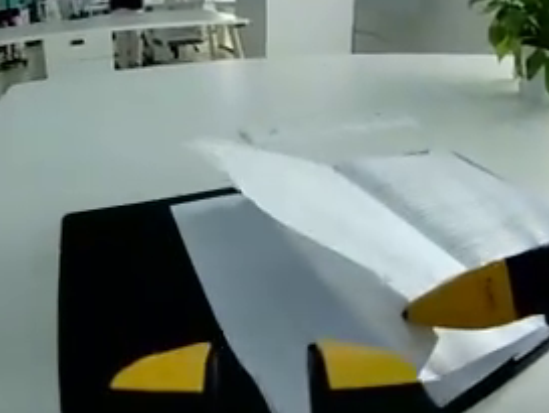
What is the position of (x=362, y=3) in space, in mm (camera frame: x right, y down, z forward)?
(817, -1810, 3452)

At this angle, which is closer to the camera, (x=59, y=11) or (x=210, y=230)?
(x=210, y=230)

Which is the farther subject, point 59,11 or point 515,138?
point 59,11

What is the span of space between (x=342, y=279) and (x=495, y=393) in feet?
0.477

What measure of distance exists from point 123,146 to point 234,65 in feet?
1.925

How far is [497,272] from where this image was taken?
150 mm

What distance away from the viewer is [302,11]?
9.231ft

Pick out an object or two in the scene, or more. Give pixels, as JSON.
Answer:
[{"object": "lifted page", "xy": [316, 212]}]

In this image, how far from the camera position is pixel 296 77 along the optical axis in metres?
0.942

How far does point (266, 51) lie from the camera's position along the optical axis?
2859 millimetres

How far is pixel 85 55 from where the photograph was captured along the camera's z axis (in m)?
2.079

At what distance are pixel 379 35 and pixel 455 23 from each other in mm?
889

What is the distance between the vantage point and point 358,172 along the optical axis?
1.528ft

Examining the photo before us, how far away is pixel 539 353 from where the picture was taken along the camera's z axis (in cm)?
24.4

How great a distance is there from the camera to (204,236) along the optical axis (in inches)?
14.67

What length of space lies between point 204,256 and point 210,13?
116.49 inches

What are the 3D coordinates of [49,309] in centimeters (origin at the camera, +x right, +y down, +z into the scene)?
(-16.7, 8.2, 28.0)
